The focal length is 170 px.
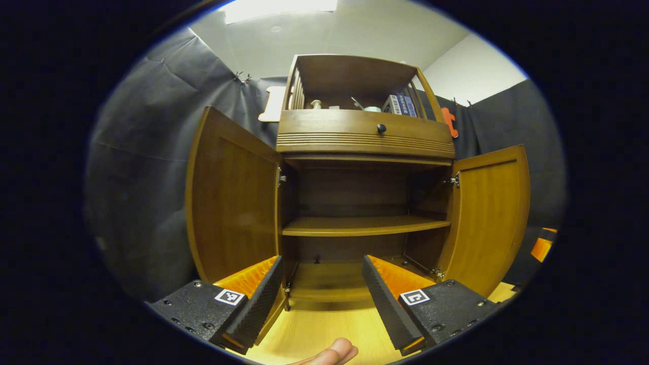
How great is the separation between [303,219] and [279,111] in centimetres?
65.6

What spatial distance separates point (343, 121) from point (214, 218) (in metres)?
0.378

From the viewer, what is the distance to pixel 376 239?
2.383ft

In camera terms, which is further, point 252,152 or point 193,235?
point 252,152

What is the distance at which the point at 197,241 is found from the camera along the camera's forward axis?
12.2cm

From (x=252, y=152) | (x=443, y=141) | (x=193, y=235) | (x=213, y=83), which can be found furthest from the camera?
(x=213, y=83)

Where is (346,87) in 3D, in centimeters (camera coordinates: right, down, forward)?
(11.6, -57.0, 69.3)

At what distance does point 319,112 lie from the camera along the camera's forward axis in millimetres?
401

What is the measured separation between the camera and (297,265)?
2.182 ft

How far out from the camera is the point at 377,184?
72.8 cm

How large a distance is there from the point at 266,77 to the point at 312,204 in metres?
0.965

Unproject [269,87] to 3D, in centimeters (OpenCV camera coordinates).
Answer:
(-33.4, -68.0, 79.7)

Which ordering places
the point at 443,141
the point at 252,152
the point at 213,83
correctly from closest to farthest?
1. the point at 252,152
2. the point at 443,141
3. the point at 213,83

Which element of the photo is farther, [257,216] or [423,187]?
[423,187]

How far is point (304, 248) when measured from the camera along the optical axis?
73.9 centimetres

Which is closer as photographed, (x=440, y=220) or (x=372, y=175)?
(x=440, y=220)

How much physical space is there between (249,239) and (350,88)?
0.859 m

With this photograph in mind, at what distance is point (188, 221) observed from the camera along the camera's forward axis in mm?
119

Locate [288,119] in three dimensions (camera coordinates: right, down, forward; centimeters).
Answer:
(-9.5, -19.8, 39.9)

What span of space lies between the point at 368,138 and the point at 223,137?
32.9cm

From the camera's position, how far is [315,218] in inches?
24.99

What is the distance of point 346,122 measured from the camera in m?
0.394

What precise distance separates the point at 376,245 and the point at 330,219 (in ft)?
1.072
